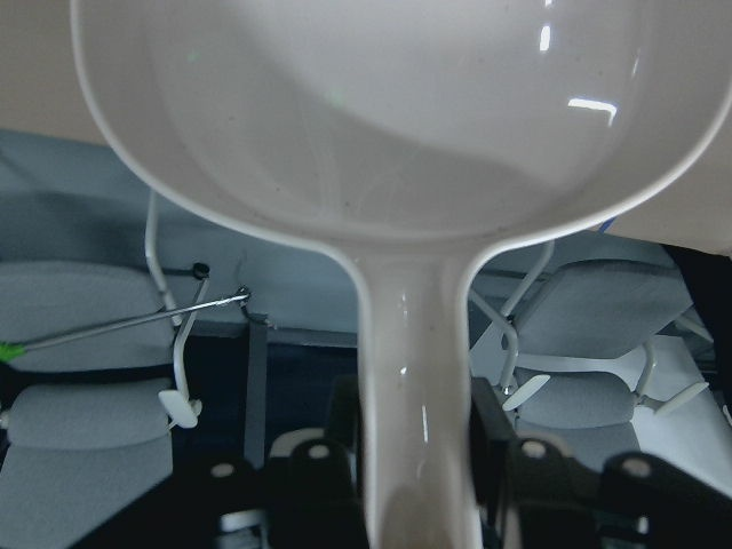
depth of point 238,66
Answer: 206 mm
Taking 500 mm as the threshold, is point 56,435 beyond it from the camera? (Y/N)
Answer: Y
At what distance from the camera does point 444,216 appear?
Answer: 205 mm
